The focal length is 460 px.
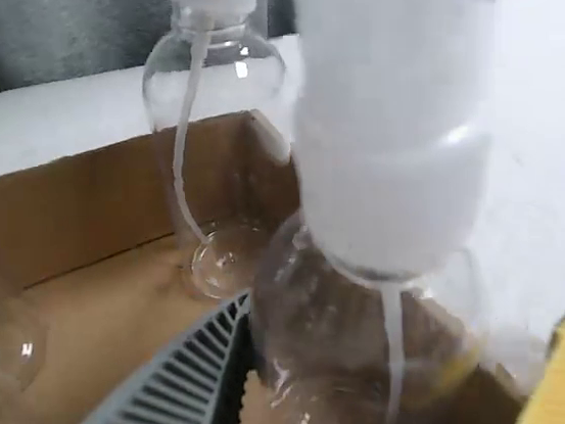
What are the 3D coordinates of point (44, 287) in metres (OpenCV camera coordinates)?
(-0.105, 0.033, 0.209)

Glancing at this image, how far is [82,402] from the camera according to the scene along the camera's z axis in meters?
0.171

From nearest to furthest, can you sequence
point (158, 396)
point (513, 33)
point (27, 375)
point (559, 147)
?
1. point (158, 396)
2. point (27, 375)
3. point (559, 147)
4. point (513, 33)

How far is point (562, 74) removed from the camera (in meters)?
0.317

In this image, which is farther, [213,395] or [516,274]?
[516,274]

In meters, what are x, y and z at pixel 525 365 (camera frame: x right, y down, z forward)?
(0.090, 0.057, 0.167)

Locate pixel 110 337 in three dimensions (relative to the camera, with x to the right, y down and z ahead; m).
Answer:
(-0.069, 0.051, 0.189)

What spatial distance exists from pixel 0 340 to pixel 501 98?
306mm

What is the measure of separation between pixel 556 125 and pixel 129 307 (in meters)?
0.259

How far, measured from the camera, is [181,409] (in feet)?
0.281

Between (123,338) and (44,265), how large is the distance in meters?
0.054

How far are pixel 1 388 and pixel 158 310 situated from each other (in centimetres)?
6.2

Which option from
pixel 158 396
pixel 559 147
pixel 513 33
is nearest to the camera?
pixel 158 396

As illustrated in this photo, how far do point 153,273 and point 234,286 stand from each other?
0.041 metres

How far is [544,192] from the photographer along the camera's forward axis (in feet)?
0.761

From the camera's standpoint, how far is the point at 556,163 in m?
0.248

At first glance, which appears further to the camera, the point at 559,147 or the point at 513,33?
the point at 513,33

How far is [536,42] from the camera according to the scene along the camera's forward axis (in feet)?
1.157

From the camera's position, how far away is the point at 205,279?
7.77 inches

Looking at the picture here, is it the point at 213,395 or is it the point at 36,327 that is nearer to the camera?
the point at 213,395

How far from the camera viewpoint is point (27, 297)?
0.206 m

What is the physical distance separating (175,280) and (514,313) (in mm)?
143

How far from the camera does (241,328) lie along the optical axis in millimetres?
107
